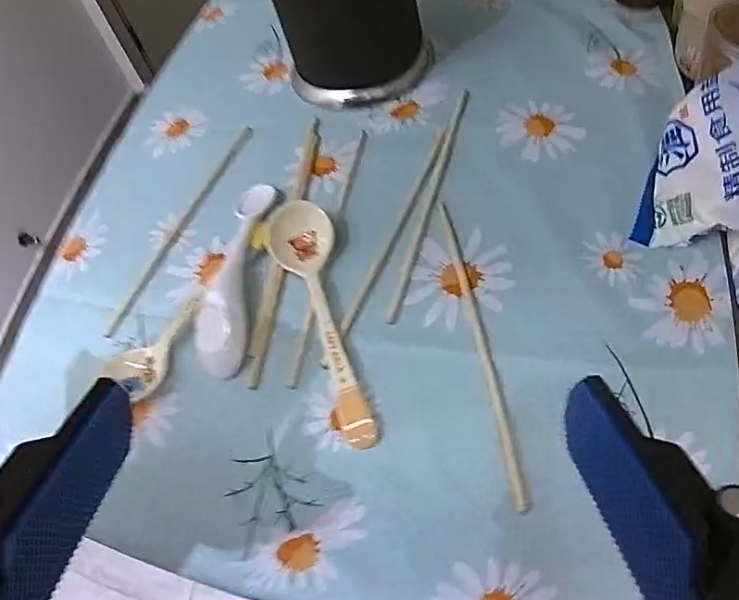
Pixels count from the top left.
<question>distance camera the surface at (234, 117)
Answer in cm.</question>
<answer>about 44.0 cm</answer>
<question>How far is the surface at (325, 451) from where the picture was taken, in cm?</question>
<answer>about 29.2 cm</answer>
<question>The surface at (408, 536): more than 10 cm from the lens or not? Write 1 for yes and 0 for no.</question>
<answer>1</answer>
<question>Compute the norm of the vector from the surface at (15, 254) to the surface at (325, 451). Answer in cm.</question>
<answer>about 161.2 cm</answer>
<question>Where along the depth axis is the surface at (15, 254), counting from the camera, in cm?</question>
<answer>about 149.4 cm</answer>
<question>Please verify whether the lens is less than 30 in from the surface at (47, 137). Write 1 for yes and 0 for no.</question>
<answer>0</answer>
